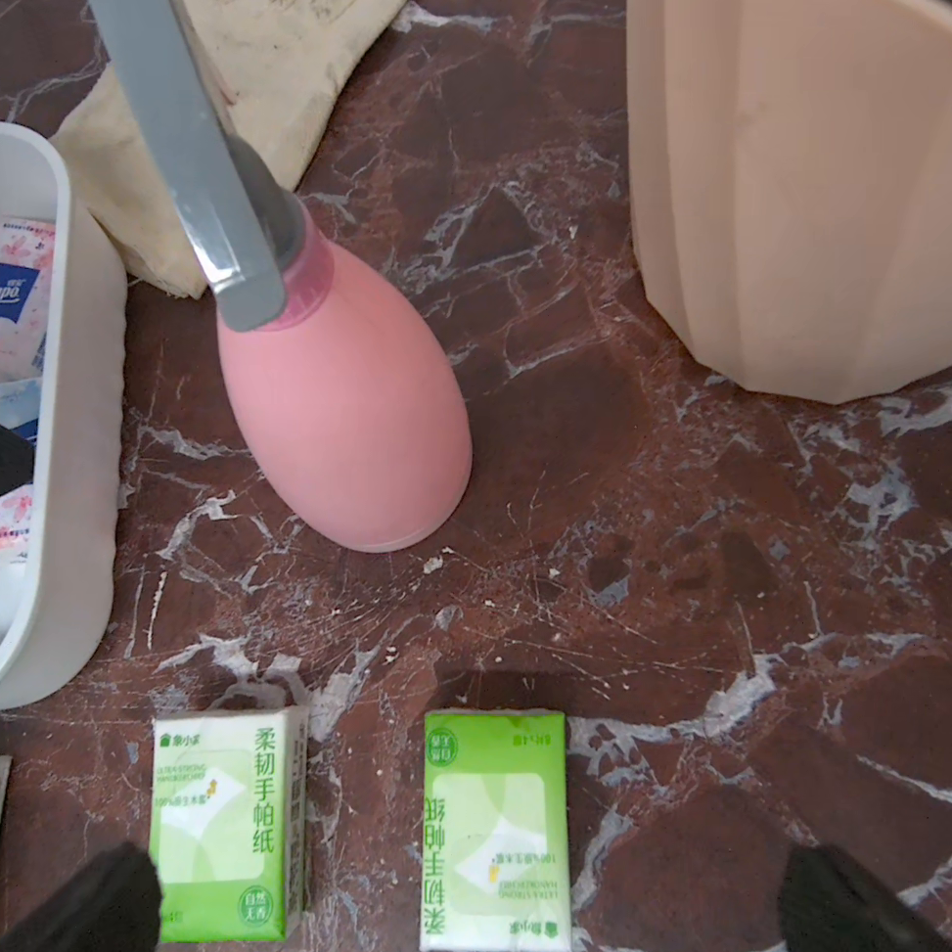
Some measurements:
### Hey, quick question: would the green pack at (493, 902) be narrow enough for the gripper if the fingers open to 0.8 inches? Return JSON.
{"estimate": false}

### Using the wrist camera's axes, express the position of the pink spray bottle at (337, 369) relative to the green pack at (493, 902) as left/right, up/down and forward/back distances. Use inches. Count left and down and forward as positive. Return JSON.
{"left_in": 1.8, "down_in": -6.4, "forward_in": -1.6}

